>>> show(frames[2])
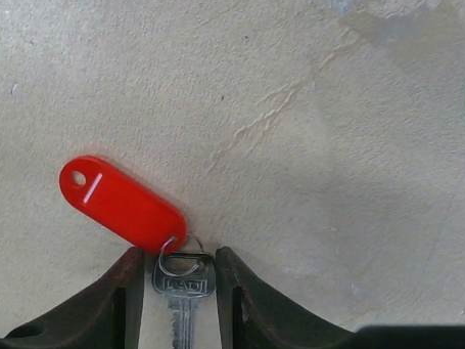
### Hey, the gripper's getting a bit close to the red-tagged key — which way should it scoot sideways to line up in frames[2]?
Left

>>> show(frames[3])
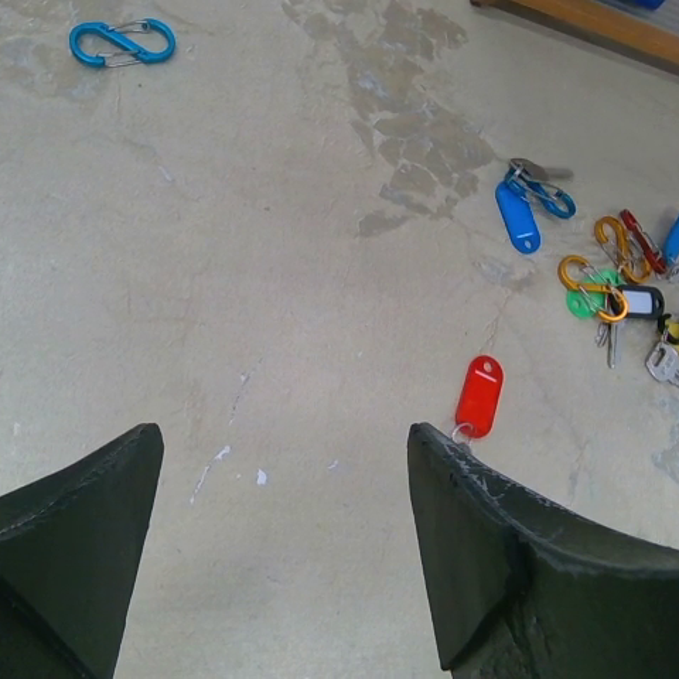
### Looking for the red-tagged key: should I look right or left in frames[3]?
Right

